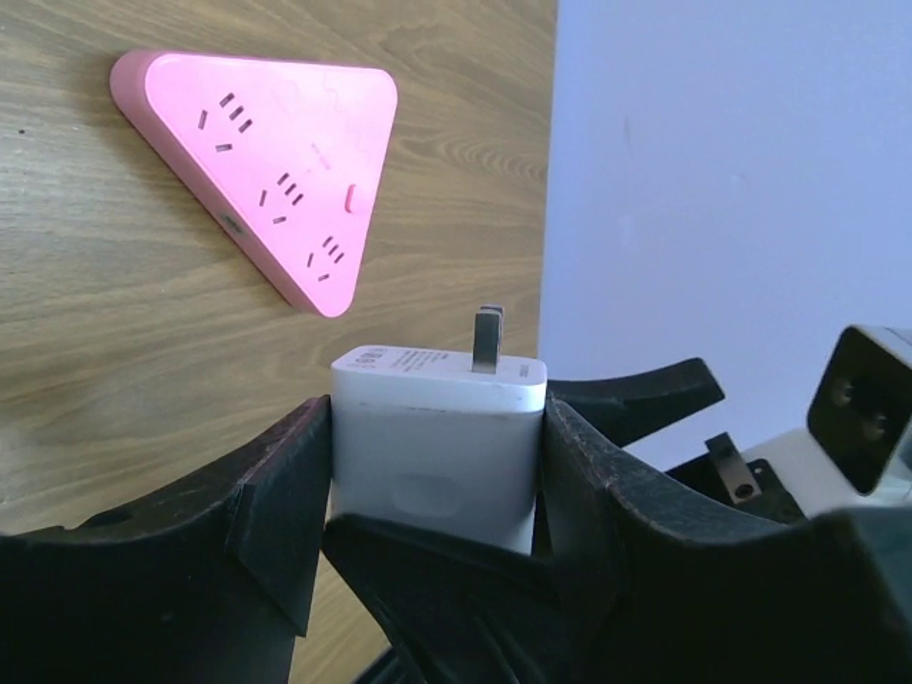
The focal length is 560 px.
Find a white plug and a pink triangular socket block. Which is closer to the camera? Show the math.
White plug: at (428, 456), depth: about 13.4 cm
Pink triangular socket block: at (278, 171), depth: about 26.0 cm
Depths: 13.4 < 26.0
Closer: white plug
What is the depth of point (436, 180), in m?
0.436
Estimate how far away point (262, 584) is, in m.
0.092
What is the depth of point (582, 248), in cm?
65.8
